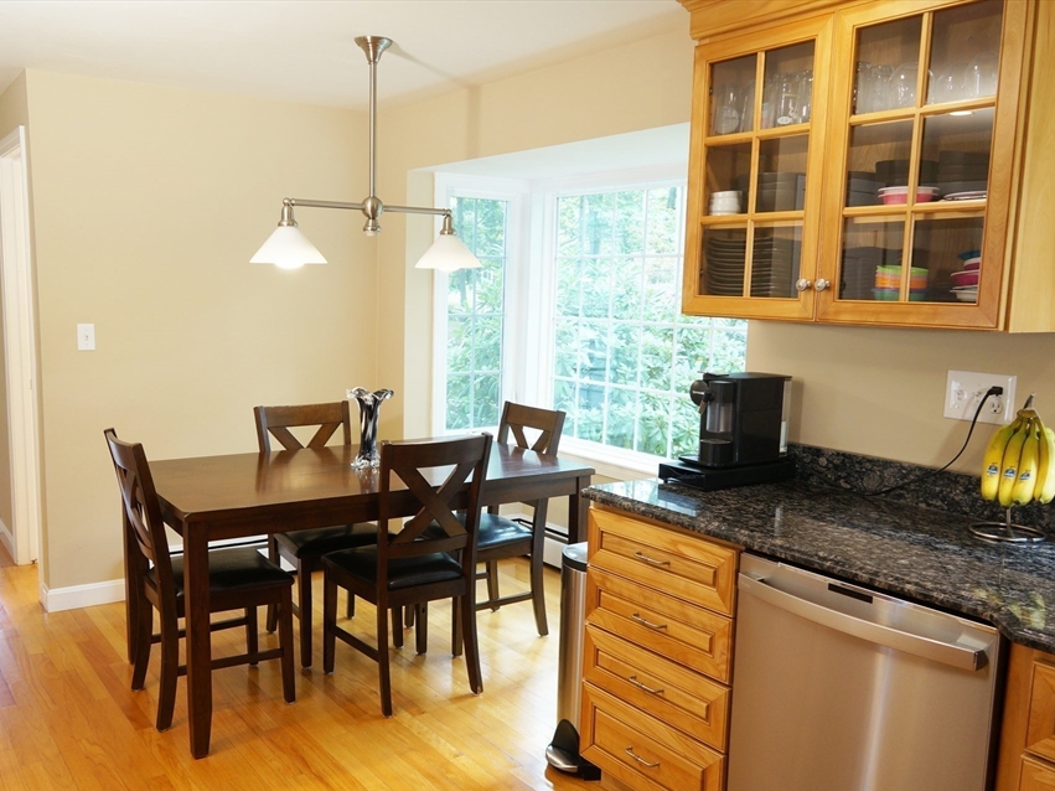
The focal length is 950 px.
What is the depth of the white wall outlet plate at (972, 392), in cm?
226.4
